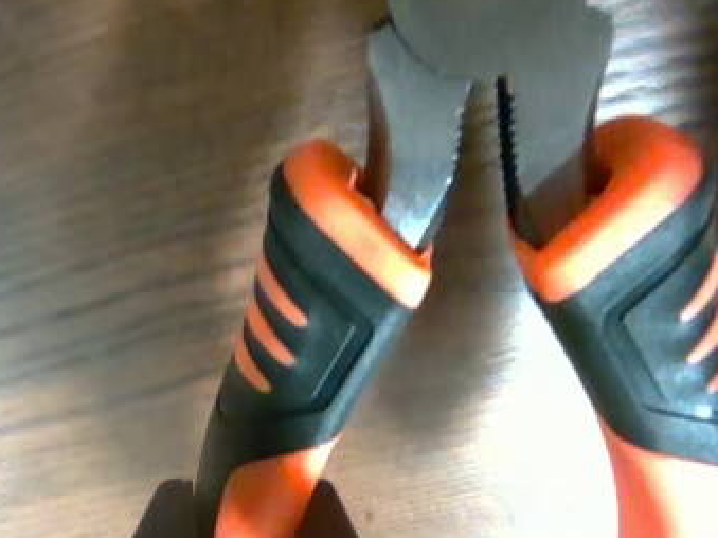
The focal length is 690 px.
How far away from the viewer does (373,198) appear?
0.249ft

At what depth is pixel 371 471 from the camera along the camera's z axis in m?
0.125

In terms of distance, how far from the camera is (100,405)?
109 mm

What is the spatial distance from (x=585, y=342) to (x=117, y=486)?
0.086m

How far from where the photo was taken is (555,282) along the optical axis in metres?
0.075

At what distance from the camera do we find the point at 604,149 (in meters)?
0.078

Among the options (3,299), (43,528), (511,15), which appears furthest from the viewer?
(43,528)

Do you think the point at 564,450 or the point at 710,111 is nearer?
the point at 710,111

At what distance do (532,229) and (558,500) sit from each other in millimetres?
78

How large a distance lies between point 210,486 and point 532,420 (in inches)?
2.51

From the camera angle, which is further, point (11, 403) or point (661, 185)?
point (11, 403)

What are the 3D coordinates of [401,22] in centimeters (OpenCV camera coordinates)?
(0.4, -2.4, 6.8)

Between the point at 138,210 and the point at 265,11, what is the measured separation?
3.1 cm

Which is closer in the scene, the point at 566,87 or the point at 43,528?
the point at 566,87

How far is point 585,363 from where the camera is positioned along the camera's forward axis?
3.11 inches

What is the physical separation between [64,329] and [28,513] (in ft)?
0.151

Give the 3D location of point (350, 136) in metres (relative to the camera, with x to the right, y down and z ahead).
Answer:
(-0.001, -0.017, 0.090)

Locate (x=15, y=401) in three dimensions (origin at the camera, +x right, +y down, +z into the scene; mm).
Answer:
(-57, 22, 106)

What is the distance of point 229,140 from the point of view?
3.45 inches

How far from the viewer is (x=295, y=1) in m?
0.080

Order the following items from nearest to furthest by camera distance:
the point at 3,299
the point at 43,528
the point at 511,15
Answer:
the point at 511,15, the point at 3,299, the point at 43,528

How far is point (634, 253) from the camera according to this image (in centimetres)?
7.3
